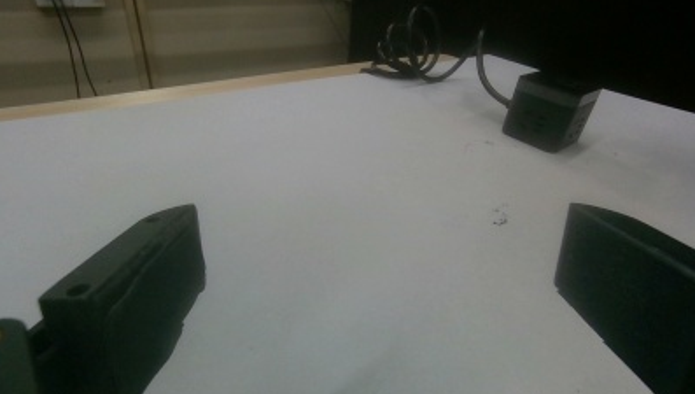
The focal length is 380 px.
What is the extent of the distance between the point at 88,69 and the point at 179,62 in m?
0.285

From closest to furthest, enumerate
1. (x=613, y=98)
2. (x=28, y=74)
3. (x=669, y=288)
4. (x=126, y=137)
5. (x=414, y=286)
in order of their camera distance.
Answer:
(x=669, y=288) → (x=414, y=286) → (x=126, y=137) → (x=613, y=98) → (x=28, y=74)

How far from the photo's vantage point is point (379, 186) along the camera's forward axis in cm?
28.2

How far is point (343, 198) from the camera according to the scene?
0.265m

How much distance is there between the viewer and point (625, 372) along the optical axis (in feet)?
0.565

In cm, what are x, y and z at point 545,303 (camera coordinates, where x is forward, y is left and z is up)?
(20.2, -10.5, -5.6)

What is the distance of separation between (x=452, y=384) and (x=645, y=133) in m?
0.418

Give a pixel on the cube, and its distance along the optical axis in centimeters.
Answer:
(550, 112), 34.2 centimeters

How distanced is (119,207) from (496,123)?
355mm

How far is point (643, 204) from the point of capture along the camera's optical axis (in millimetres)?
296

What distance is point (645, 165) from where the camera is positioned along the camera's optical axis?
35.6cm

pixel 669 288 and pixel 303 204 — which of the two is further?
pixel 303 204

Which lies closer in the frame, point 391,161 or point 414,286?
point 414,286

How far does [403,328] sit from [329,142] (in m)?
0.191

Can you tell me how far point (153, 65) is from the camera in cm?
130.0

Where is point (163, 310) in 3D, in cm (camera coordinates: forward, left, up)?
(6.8, 3.3, -2.1)

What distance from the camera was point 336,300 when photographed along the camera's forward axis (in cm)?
19.0

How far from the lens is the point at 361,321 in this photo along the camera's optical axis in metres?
0.181
